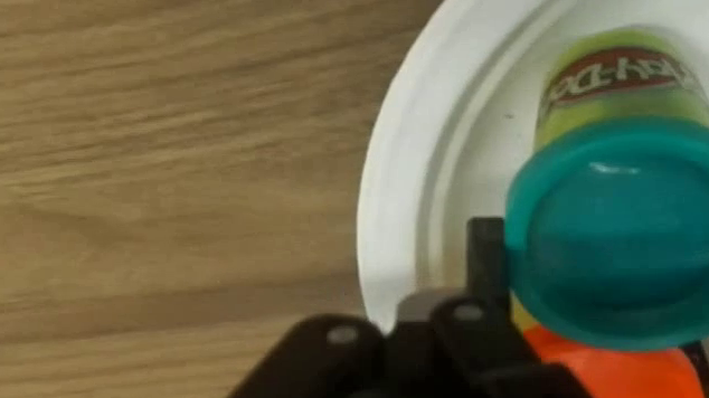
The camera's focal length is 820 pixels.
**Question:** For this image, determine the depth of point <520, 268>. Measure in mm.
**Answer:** 157 millimetres.

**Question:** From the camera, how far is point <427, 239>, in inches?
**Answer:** 8.3 inches.

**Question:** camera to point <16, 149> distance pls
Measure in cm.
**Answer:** 23.3 centimetres.

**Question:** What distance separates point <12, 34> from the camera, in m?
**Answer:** 0.216 metres.

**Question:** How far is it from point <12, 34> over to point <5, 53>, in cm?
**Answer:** 0.6 centimetres.

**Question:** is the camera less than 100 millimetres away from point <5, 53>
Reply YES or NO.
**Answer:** NO.

